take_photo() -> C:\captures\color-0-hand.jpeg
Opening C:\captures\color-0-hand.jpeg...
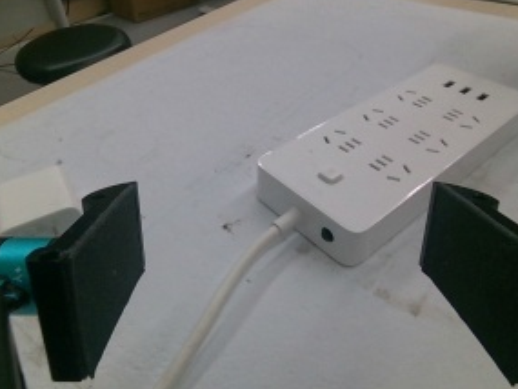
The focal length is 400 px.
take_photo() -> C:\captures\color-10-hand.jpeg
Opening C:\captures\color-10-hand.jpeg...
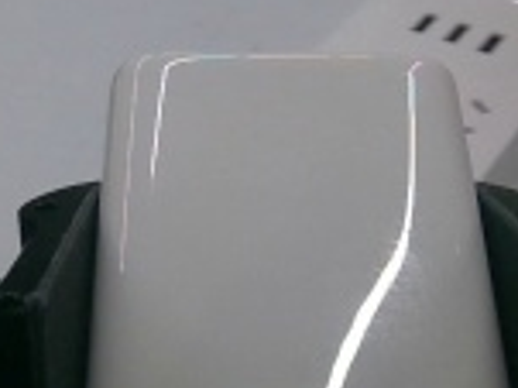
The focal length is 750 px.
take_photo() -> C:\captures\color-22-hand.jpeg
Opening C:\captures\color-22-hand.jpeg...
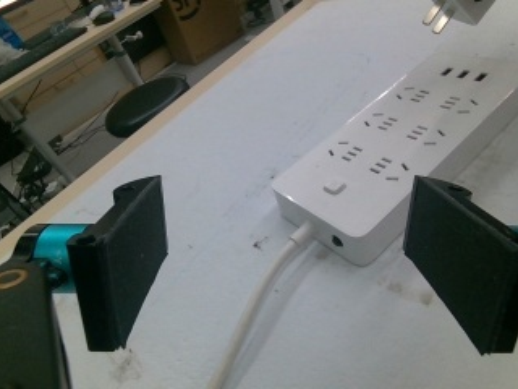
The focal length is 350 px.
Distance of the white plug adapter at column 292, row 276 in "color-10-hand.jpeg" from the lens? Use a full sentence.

The white plug adapter at column 292, row 276 in "color-10-hand.jpeg" lies at roughly 0.085 m from the camera.

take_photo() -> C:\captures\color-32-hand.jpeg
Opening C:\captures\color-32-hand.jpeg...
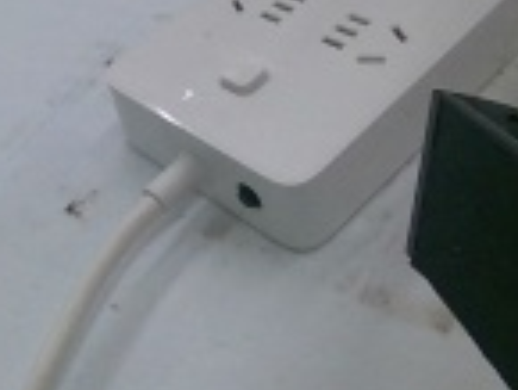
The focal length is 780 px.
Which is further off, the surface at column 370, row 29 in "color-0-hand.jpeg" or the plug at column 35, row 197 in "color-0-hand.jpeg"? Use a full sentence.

Of the surface at column 370, row 29 in "color-0-hand.jpeg" and the plug at column 35, row 197 in "color-0-hand.jpeg", the more remote from the camera is the surface at column 370, row 29 in "color-0-hand.jpeg".

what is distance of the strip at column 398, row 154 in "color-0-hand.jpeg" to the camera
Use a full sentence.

The scene depth at the strip at column 398, row 154 in "color-0-hand.jpeg" is 0.257 m.

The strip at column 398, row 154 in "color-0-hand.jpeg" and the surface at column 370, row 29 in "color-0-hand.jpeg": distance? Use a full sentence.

The estimated distance from the surface at column 370, row 29 in "color-0-hand.jpeg" to the strip at column 398, row 154 in "color-0-hand.jpeg" is 0.297 m.

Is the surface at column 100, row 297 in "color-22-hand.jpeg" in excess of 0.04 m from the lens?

yes

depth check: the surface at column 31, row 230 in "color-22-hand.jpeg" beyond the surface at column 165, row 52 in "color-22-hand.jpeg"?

no

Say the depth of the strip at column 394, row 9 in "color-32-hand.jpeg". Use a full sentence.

The estimated depth of the strip at column 394, row 9 in "color-32-hand.jpeg" from the camera is 0.255 m.

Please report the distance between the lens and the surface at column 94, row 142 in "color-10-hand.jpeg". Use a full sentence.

The scene depth at the surface at column 94, row 142 in "color-10-hand.jpeg" is 0.325 m.

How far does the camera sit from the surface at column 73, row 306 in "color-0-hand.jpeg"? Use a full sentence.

Along the camera's viewing axis, the surface at column 73, row 306 in "color-0-hand.jpeg" is 0.070 m out.

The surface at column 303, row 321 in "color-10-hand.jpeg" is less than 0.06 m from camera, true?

no

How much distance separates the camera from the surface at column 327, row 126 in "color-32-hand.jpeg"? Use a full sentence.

In camera coordinates, the surface at column 327, row 126 in "color-32-hand.jpeg" has a depth of 0.227 m.

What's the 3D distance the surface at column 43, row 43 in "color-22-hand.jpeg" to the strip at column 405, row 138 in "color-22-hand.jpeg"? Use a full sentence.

Taking depth into account, the surface at column 43, row 43 in "color-22-hand.jpeg" and the strip at column 405, row 138 in "color-22-hand.jpeg" are 1.583 m apart.

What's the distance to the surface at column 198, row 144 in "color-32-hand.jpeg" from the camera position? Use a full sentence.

The range from the camera to the surface at column 198, row 144 in "color-32-hand.jpeg" is 0.233 m.

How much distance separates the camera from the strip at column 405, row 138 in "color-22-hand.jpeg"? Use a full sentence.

From the lens, the strip at column 405, row 138 in "color-22-hand.jpeg" is about 0.256 m away.

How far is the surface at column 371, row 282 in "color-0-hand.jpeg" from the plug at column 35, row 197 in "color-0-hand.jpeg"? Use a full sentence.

The surface at column 371, row 282 in "color-0-hand.jpeg" and the plug at column 35, row 197 in "color-0-hand.jpeg" sit about 0.205 m from each other.

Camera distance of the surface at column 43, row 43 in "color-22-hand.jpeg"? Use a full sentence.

The distance from the camera to the surface at column 43, row 43 in "color-22-hand.jpeg" is 1.377 m.

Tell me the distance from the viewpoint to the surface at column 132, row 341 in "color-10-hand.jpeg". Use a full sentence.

The surface at column 132, row 341 in "color-10-hand.jpeg" has a depth from the camera of 0.081 m.

